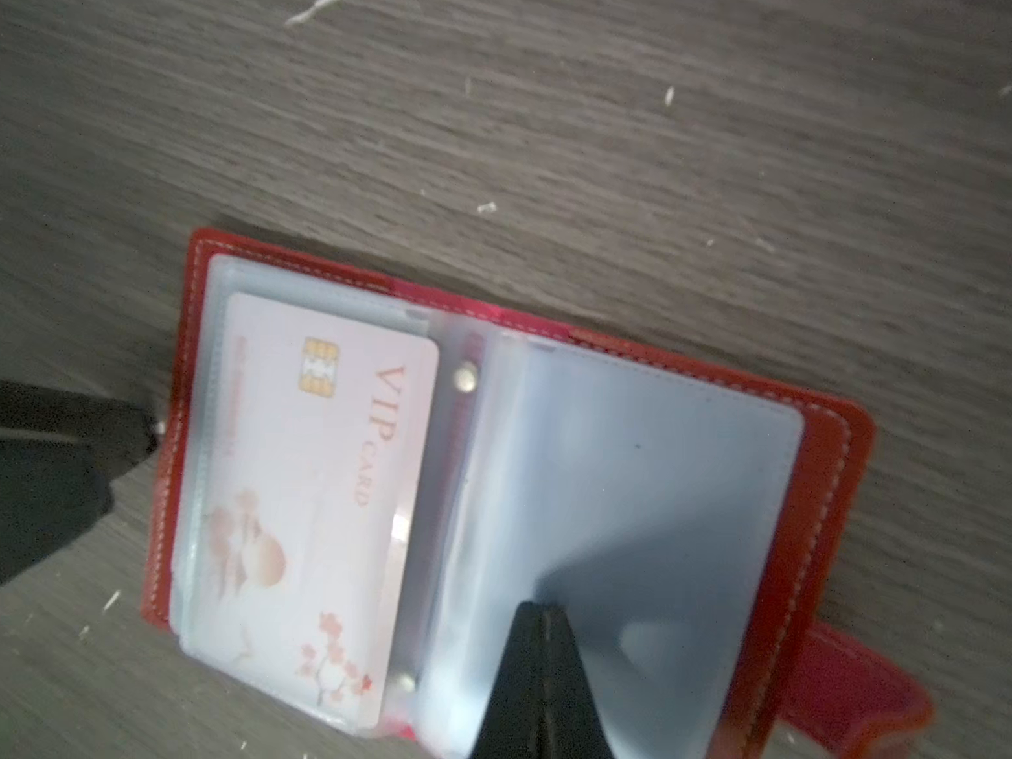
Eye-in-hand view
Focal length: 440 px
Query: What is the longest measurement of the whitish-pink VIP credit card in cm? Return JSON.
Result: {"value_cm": 8.8}
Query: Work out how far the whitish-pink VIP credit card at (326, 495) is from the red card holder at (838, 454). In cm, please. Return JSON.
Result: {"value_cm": 10.6}
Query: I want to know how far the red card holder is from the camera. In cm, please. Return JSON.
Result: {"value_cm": 8.2}
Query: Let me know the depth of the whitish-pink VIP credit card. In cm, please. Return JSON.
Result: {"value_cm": 9.8}
